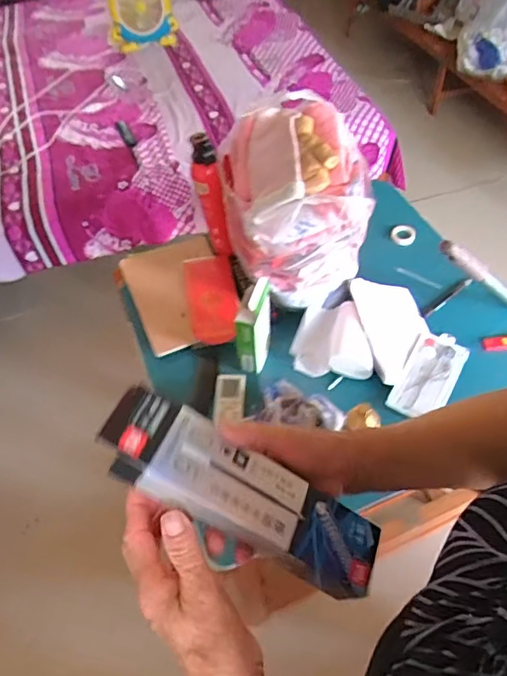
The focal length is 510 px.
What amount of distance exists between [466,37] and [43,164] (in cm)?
168.2

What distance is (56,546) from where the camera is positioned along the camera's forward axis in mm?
1366

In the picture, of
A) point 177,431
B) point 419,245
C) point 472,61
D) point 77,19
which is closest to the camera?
point 177,431

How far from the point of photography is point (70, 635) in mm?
1289

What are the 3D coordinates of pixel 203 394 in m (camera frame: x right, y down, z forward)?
(-0.089, 0.101, 0.911)

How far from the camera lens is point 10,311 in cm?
162.8

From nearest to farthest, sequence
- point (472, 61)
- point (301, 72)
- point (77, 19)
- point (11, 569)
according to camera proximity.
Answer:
1. point (11, 569)
2. point (301, 72)
3. point (472, 61)
4. point (77, 19)

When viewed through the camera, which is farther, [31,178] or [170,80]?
[170,80]

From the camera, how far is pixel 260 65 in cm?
191.2

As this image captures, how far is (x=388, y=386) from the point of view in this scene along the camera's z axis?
854mm

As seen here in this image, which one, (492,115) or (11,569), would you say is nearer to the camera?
(11,569)

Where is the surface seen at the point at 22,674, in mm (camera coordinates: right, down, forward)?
(-556, 809, 1225)

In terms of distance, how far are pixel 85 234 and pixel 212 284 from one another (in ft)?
2.538

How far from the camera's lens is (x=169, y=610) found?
331 mm

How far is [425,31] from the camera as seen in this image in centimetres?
217.7

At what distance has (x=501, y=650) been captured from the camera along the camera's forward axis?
236 mm

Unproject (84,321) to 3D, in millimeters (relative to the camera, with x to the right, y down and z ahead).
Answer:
(-548, -54, 1644)

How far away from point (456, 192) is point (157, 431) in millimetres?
2007

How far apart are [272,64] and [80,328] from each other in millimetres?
1258

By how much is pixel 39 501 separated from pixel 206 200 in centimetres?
98.5

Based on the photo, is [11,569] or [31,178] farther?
[31,178]

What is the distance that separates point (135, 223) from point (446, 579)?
57.27 inches

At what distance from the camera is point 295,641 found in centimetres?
110.8
